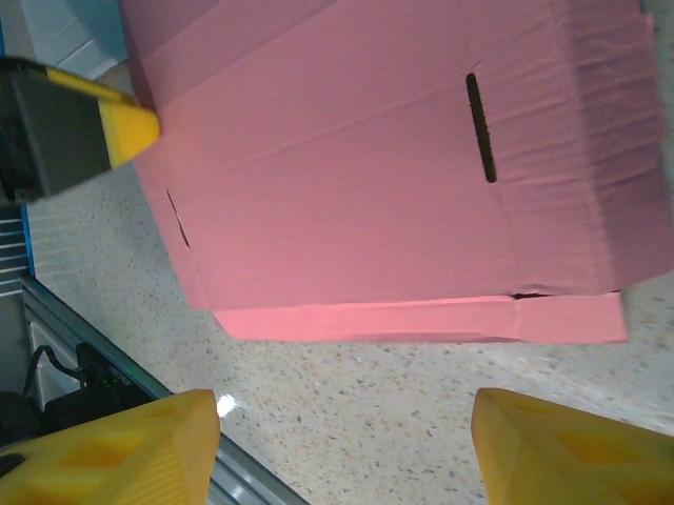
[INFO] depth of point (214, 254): 24.9 cm
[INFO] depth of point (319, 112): 15.7 cm
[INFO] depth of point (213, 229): 24.1 cm
